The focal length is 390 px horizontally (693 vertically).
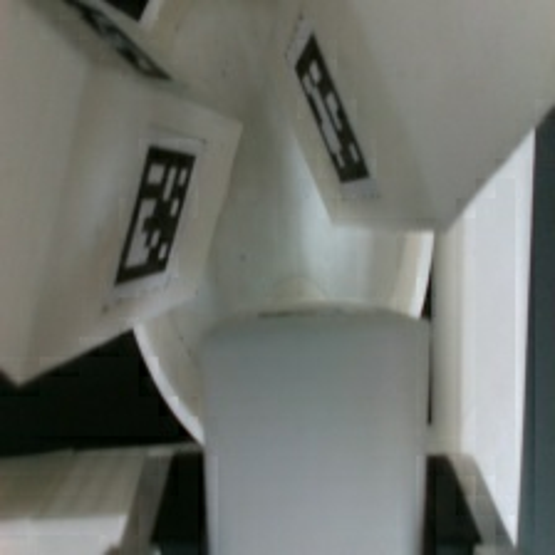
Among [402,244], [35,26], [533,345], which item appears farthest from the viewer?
[533,345]

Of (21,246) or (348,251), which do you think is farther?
(348,251)

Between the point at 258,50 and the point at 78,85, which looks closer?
the point at 78,85

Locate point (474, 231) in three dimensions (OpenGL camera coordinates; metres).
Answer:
(0.059, 0.007, -0.119)

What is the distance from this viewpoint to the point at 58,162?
0.208ft

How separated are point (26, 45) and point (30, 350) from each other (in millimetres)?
29

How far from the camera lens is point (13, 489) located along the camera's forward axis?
0.503 ft

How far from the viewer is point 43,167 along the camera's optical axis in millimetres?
64

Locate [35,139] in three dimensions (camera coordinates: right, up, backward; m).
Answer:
(-0.039, 0.012, -0.063)

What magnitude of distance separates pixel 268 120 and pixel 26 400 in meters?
0.124

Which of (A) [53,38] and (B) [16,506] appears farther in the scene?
(B) [16,506]

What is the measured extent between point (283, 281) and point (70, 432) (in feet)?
0.328

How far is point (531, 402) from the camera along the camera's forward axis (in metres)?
0.157

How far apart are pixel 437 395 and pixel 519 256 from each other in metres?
0.040

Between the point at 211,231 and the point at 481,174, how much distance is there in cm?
9.4

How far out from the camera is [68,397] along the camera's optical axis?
166 mm

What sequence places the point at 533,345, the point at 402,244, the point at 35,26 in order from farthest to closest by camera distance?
the point at 533,345 > the point at 402,244 > the point at 35,26

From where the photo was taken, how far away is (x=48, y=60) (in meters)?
0.061

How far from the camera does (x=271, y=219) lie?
14.5 cm

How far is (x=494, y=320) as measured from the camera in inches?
4.84

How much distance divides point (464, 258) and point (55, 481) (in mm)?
157

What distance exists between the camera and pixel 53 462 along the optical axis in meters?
0.164

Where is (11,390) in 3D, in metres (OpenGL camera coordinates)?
(-0.115, -0.028, -0.167)
